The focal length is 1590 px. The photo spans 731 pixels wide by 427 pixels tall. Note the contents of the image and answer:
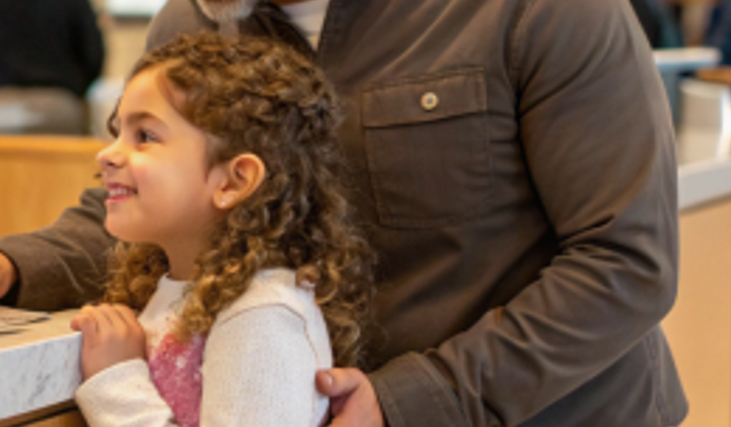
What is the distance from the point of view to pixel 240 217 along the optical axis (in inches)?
55.9

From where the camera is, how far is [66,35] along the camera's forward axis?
7045mm

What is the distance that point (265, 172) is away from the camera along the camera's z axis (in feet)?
4.70

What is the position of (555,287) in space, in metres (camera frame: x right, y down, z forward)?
(0.18, 0.07, 1.52)

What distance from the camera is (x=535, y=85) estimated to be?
1545 millimetres

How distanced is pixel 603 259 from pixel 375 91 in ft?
0.92

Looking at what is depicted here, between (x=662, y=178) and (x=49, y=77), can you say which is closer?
(x=662, y=178)

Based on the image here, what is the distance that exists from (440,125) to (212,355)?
36 centimetres

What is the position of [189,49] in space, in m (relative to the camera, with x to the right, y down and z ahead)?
(-0.16, -0.15, 1.47)

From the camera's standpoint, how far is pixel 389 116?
1.59 meters

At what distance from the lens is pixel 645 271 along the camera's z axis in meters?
1.54

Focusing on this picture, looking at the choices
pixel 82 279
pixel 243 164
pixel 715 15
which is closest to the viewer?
pixel 243 164

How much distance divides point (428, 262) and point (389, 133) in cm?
14

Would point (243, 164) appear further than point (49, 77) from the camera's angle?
No

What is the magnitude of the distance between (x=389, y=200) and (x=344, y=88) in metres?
0.12

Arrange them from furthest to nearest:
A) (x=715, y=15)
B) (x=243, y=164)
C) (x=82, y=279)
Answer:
1. (x=715, y=15)
2. (x=82, y=279)
3. (x=243, y=164)

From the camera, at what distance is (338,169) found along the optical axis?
1.57 meters

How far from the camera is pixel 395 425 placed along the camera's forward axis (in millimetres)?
1466

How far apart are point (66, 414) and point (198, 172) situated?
9.7 inches

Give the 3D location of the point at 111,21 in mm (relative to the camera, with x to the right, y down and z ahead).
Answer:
(-2184, -1654, 13525)

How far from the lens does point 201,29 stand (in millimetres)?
1742

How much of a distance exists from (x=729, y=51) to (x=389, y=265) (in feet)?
18.1
